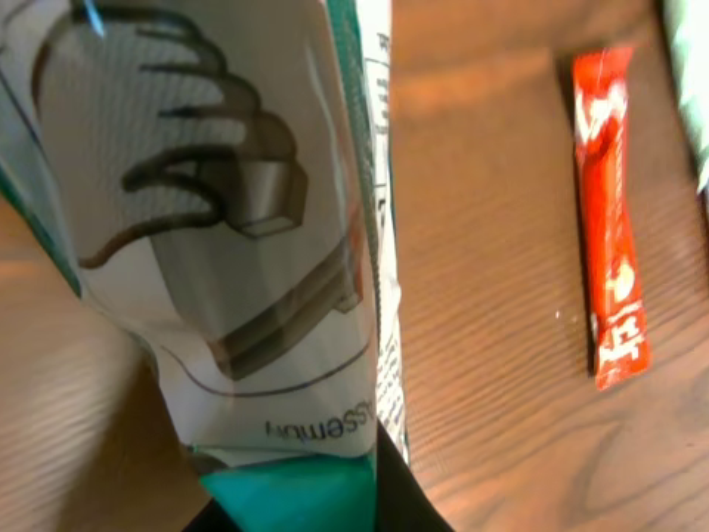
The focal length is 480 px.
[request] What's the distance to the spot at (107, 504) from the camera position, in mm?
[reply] 167 millimetres
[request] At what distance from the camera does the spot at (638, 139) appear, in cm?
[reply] 24.7 centimetres
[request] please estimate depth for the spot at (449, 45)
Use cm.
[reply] 20.0 centimetres
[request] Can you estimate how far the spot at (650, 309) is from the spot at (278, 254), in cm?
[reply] 26.1 centimetres
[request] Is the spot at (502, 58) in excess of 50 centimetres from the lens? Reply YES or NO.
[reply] NO
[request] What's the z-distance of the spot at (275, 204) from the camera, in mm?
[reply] 62 millimetres
